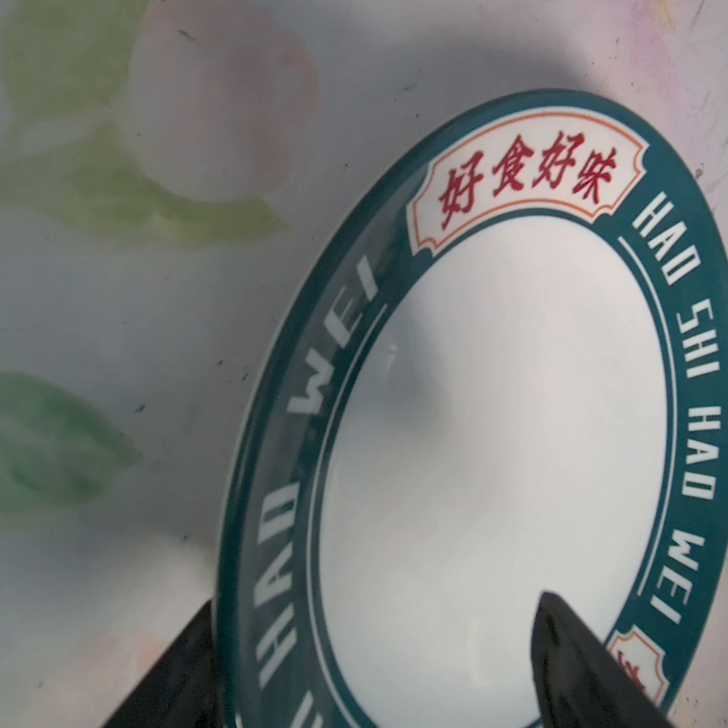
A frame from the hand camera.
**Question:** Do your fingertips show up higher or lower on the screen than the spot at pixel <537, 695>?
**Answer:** In the photo, the fingertips appear higher than the spot at pixel <537, 695>.

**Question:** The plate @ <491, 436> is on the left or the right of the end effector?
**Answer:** Right, as far as I can tell.

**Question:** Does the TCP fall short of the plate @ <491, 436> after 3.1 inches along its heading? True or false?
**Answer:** False.

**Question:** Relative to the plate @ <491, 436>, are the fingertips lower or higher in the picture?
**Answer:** The fingertips are lower in the picture.

